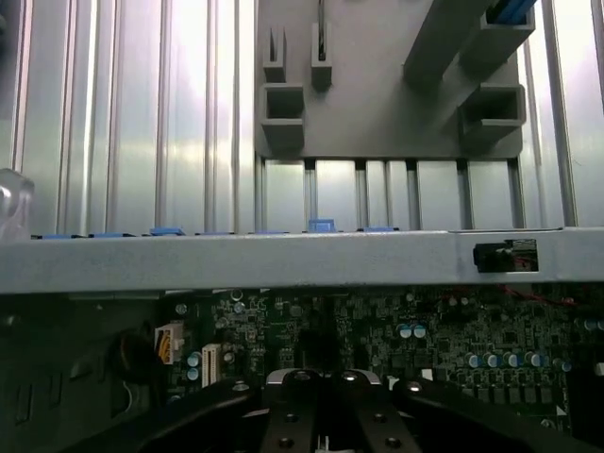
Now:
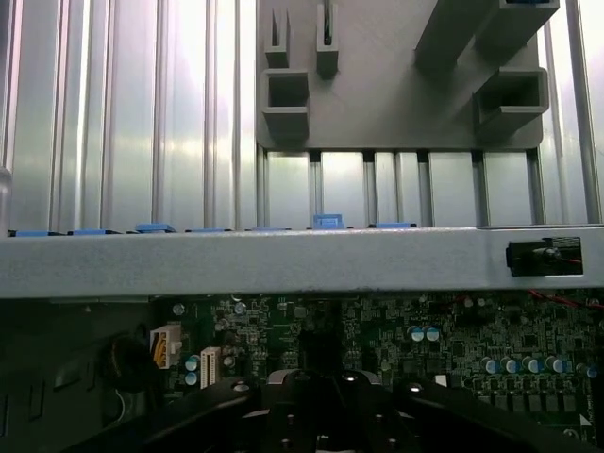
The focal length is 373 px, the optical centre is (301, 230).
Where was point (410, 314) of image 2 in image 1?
[398, 313]
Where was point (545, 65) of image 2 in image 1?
[523, 81]
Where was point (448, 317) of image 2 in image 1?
[434, 315]
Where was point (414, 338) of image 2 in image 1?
[403, 335]
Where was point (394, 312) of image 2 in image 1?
[384, 311]
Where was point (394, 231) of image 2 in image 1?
[377, 234]
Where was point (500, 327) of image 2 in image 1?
[483, 324]
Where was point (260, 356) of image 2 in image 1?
[257, 352]
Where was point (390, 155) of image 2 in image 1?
[380, 163]
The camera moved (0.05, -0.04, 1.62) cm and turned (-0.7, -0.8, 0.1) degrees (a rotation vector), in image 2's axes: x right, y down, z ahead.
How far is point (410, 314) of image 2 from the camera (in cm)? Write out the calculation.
In image 1: (398, 313)
Lens distortion: small
With the camera's turn undone = (398, 313) rotated by (0.7, 0.8, -0.1) degrees = (403, 308)
Disparity in x = 403 - 410 = -7 px, too small to triangulate
Estimated depth ≈ 24.3 cm
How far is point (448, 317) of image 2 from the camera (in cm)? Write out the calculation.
In image 1: (434, 315)
Lens distortion: small
With the camera's turn undone = (434, 315) rotated by (0.7, 0.8, -0.1) degrees = (440, 310)
Disparity in x = 440 - 448 = -8 px, too small to triangulate
Estimated depth ≈ 24.1 cm
